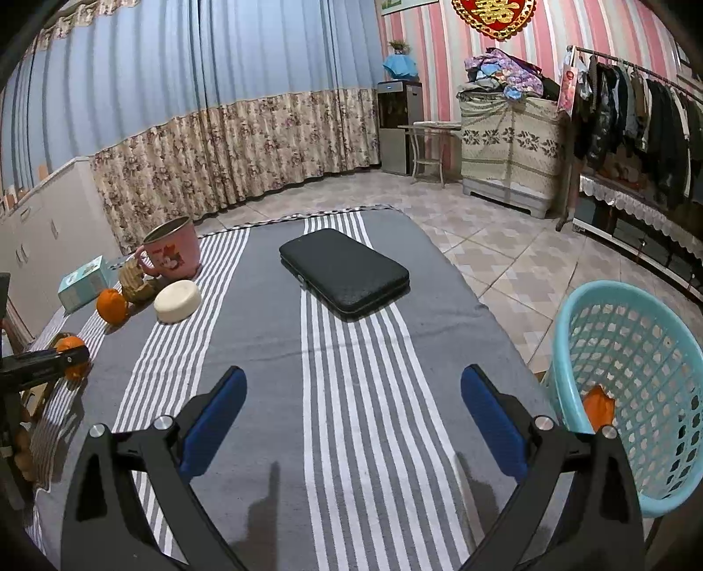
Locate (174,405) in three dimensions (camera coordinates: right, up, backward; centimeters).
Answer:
(-14.0, -9.2, -16.3)

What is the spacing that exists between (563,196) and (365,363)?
218.9 centimetres

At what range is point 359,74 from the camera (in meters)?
2.203

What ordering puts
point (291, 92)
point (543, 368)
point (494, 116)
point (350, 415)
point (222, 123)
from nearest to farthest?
point (350, 415) → point (543, 368) → point (494, 116) → point (222, 123) → point (291, 92)

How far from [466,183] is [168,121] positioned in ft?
8.153

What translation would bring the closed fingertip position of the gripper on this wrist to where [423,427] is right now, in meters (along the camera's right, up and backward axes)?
(0.042, -0.048, -0.016)

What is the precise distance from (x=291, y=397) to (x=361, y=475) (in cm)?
7.3

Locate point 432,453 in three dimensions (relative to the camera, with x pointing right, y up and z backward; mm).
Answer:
(46, -95, -130)

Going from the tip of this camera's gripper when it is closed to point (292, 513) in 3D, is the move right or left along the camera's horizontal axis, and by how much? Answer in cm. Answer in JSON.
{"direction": "left", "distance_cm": 3.4}

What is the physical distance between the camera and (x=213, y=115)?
5.516 ft

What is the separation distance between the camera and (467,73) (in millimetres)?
1482

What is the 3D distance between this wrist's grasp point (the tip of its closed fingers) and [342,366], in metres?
0.066

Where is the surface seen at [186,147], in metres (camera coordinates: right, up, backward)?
(-1.356, 1.147, -1.678)

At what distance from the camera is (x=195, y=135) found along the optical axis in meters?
1.673

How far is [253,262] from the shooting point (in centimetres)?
33.1

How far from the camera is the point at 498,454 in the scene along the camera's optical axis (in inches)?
2.59

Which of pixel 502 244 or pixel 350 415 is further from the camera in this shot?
pixel 502 244

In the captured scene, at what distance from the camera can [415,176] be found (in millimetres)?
2483

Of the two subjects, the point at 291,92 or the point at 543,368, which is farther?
the point at 291,92

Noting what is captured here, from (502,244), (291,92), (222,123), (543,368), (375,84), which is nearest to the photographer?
(543,368)

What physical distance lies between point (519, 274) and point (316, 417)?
1.204 metres

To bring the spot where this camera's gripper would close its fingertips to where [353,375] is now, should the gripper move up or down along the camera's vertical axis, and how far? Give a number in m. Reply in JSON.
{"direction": "down", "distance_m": 0.025}

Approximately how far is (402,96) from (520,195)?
4.994ft

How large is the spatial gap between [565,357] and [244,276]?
331 millimetres

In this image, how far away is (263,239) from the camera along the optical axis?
0.384m

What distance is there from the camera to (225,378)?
92 millimetres

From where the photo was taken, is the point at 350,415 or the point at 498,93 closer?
the point at 350,415
